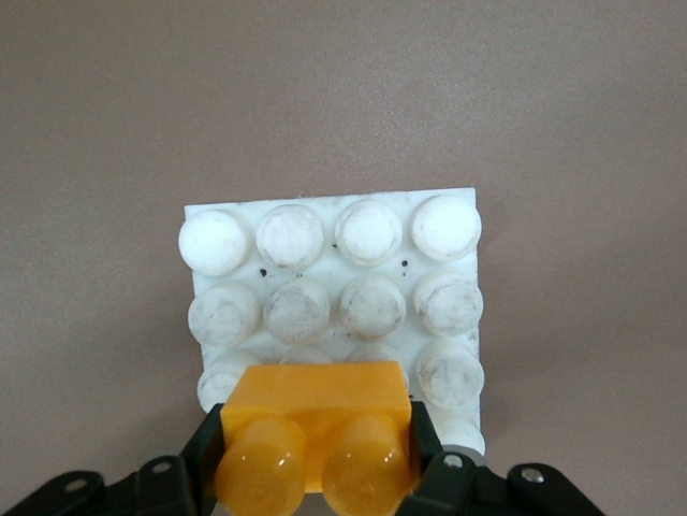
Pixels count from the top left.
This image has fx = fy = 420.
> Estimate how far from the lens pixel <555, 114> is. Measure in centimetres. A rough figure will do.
Somewhere near 18cm.
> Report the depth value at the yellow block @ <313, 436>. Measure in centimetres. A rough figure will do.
Around 13cm.
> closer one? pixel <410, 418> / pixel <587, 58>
Pixel <410, 418> is in front.
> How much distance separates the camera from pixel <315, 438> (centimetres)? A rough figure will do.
13cm, roughly.
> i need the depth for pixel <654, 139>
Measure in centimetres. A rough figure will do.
The camera is 18cm from pixel <654, 139>.
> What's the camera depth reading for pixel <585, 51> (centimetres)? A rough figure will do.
It's about 17cm away.
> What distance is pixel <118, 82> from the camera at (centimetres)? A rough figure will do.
Looks like 18cm.
